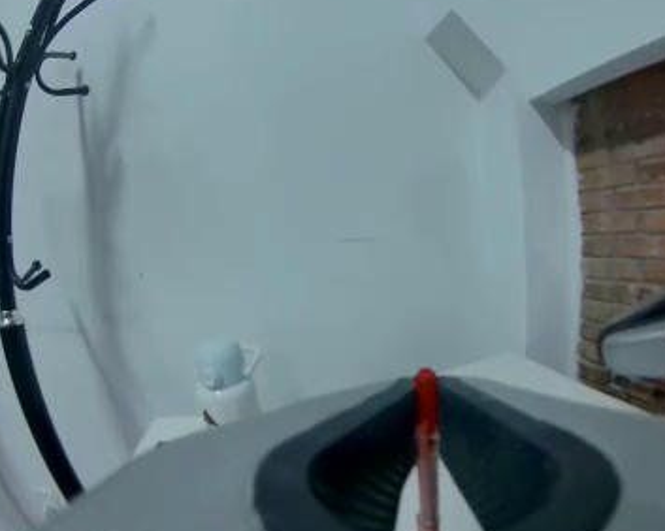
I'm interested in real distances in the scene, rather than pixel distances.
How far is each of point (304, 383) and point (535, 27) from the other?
1.050 m

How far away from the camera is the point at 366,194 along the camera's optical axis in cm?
65.1

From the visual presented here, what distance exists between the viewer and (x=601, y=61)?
0.308 meters

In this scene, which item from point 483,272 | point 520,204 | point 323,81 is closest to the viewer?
point 520,204

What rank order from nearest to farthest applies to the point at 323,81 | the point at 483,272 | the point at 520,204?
the point at 520,204 < the point at 323,81 < the point at 483,272

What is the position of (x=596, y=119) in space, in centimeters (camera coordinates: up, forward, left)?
(36.8, 45.3, -64.5)

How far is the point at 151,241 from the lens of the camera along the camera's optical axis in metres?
0.591

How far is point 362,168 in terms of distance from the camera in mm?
646

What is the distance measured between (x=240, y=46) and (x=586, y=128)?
0.909m

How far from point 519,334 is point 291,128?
73.8cm

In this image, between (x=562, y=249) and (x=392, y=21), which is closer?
(x=562, y=249)

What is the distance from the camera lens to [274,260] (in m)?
0.632

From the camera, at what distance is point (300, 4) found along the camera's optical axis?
1.911 feet

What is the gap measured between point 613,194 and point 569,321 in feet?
1.187

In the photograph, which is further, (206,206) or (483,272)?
(483,272)

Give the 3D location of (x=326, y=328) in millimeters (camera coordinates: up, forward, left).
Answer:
(-144, 658, 15)

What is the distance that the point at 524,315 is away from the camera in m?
0.576

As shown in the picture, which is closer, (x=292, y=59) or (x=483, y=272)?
(x=292, y=59)

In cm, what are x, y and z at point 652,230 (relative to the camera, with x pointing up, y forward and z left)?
(5.7, 35.6, -66.8)

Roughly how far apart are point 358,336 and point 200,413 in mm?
405

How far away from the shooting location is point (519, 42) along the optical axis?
503 millimetres

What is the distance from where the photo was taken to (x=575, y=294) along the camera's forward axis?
0.579 metres

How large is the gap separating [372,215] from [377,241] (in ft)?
0.210
